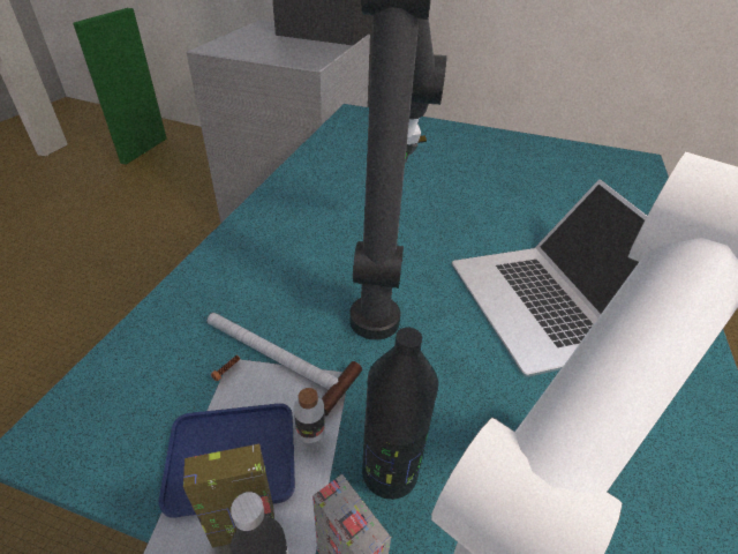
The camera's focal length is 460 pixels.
Seen from the camera, which is farther off, the bottle at (309, 416) or the box at (223, 485)? Use a full sentence.

Between the bottle at (309, 416) and the box at (223, 485), the more distant from the lens is the bottle.

Which lies at the greater depth: the point at (325, 66) or the laptop at (556, 281)? Use a full sentence.

In this photo, of the point at (325, 66) and the laptop at (556, 281), the more distant one is the point at (325, 66).

Next: the point at (574, 270) or the point at (679, 436), which is closer to the camera? Use a full sentence.

In the comparison between the point at (574, 270) and the point at (679, 436), the closer to the camera is the point at (679, 436).

What's the camera depth reading for the point at (263, 62)? Use a full sentence.

The scene depth at the point at (263, 62) is 1768 millimetres.

Is the camera closer to the point at (566, 289) than to the point at (594, 495)?

nope

